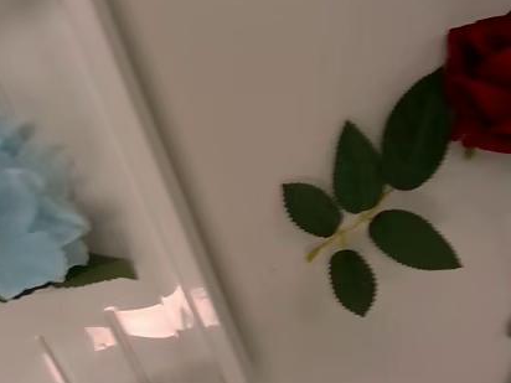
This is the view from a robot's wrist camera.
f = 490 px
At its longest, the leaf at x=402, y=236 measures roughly 56 mm.
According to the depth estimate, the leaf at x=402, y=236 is 306 mm from the camera.
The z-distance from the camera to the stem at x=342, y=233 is 318 mm.
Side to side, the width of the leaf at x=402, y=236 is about 30 mm.
